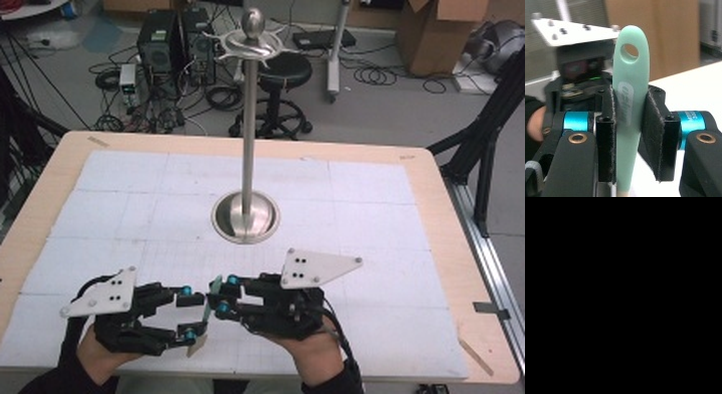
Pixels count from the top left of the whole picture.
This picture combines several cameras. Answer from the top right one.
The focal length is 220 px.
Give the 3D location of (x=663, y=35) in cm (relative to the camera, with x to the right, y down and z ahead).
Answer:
(33.7, -54.1, 190.6)

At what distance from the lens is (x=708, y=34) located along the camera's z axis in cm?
232.8

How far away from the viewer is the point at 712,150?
71 mm

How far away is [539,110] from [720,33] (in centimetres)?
219.7

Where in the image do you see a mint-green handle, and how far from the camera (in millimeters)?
(631,59), 110 millimeters

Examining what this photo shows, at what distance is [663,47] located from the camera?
1950 mm

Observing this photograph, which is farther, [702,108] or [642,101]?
[702,108]

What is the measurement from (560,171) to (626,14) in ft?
5.896

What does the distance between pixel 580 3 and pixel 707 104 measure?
193.3 cm

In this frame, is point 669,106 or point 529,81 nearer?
point 669,106

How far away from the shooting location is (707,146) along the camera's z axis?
7.3cm

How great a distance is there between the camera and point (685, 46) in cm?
203.5

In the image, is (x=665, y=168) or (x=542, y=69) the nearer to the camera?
(x=665, y=168)

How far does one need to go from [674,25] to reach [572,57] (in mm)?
1874

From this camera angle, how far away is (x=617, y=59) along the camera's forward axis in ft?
0.350

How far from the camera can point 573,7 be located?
2.055 meters

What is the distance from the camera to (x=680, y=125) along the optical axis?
8.8 centimetres

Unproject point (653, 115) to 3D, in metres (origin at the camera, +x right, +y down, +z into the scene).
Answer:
(0.013, 0.007, 0.099)
